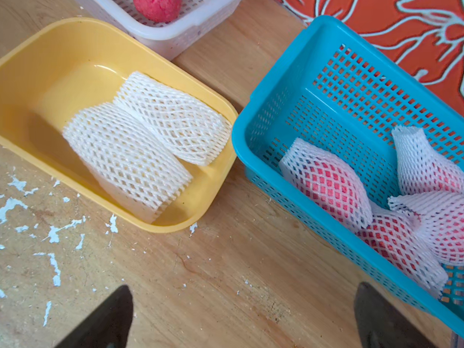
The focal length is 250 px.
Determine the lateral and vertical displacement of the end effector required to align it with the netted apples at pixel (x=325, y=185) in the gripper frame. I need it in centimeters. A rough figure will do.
Move 9 cm to the right and 7 cm down.
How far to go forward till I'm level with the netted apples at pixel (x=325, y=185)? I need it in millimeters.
Something like 178 mm.
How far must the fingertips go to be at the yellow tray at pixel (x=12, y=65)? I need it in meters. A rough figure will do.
I estimate 0.31 m.
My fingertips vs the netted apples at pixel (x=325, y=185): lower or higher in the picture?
In the picture, the fingertips appear lower than the netted apples at pixel (x=325, y=185).
